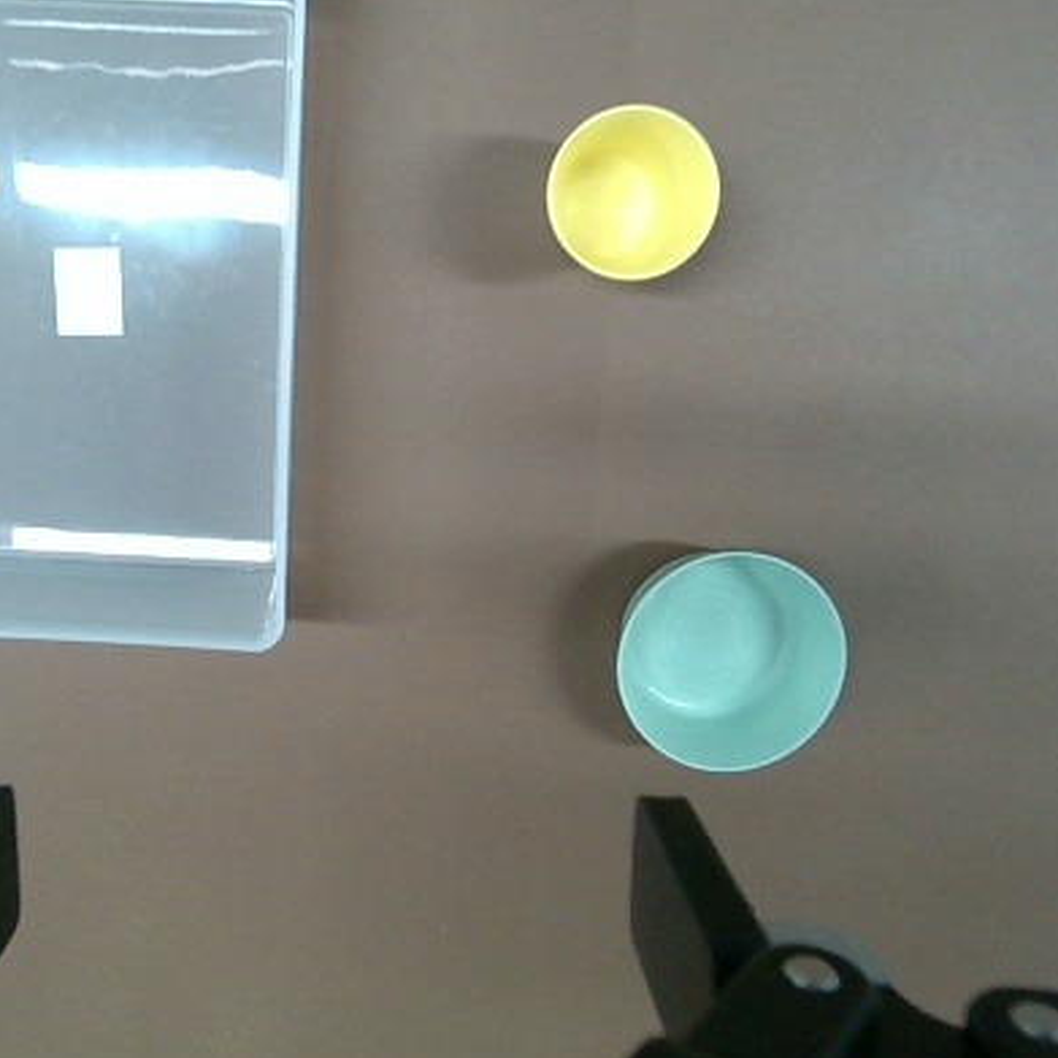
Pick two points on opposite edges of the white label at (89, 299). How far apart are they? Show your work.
True size ≈ 4.5 cm
Edge pixels: (89, 247), (89, 334)
Size in the image = 334 - 247 = 87 px
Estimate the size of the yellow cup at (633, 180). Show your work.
True size ≈ 8.7 cm
Edge pixels: (633, 106), (633, 280)
Size in the image = 280 - 106 = 174 px
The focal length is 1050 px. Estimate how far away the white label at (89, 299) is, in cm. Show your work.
Distance from the camera = focal length · true size / size in the image = 1050 · 4.5 / 87 = 54.3 cm
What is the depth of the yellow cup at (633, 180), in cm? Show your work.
Distance from the camera = focal length · true size / size in the image = 1050 · 8.7 / 174 = 52.5 cm
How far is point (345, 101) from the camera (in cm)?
54.0
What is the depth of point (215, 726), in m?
0.59
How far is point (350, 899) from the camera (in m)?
0.61
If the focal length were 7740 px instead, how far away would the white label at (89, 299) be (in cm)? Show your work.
Distance from the camera = focal length · true size / size in the image = 7740 · 4.5 / 87 = 400.3 cm
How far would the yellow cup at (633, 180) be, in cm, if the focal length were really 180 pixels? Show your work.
Distance from the camera = focal length · true size / size in the image = 180 · 8.7 / 174 = 9.0 cm
